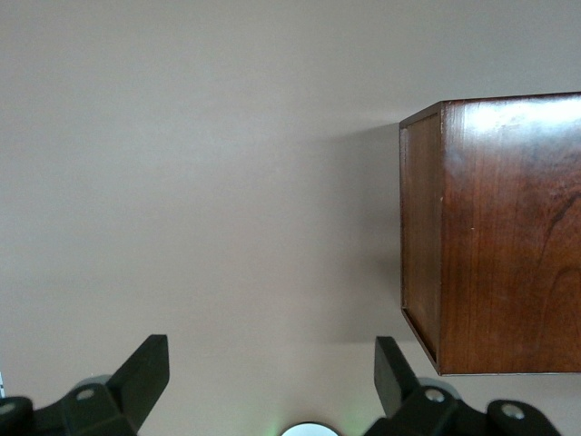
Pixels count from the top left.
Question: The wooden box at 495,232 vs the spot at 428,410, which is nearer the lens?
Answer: the spot at 428,410

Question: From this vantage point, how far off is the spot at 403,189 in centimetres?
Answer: approximately 60.5 cm

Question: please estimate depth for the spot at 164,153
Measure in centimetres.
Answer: approximately 64.5 cm

